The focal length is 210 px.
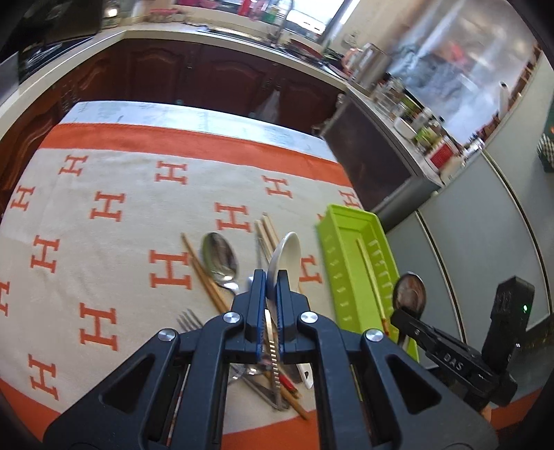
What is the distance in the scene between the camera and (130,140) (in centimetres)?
28.4

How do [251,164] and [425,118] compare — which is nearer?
[251,164]

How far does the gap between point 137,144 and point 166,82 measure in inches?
25.92

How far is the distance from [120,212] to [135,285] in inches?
3.83

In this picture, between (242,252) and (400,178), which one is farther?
(400,178)

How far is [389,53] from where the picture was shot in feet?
2.541

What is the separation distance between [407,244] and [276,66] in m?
0.899

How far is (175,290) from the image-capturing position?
0.664 feet

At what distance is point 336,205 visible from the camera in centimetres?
32.1

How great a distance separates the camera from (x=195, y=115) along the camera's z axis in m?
0.398

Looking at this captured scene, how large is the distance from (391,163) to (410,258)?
360 mm

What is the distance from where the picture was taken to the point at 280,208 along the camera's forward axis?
33.5 centimetres

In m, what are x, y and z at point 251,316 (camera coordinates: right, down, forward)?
(-0.008, 0.039, 0.076)

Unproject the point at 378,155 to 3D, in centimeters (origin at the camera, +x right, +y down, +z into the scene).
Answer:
(43.3, -25.1, 75.8)

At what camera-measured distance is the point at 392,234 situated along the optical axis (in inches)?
27.79

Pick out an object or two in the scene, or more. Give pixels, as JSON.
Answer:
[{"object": "white ceramic spoon", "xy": [287, 254]}]

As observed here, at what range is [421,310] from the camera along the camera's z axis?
0.168 metres

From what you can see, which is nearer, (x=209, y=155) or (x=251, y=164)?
(x=209, y=155)
